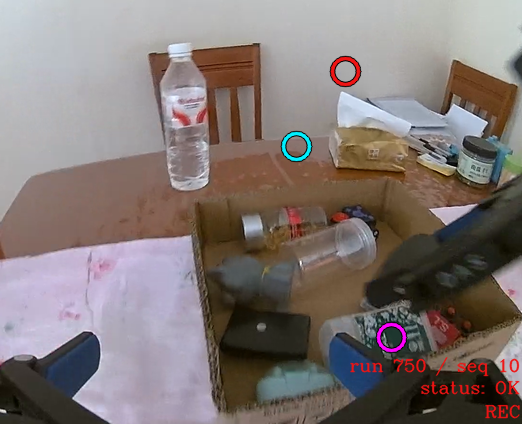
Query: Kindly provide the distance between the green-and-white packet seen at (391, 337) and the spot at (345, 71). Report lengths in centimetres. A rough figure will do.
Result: 131
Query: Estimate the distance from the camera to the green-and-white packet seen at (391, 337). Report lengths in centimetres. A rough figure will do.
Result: 24
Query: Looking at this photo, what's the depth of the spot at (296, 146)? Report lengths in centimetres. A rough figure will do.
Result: 69
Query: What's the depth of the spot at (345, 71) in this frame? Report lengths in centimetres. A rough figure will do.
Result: 134
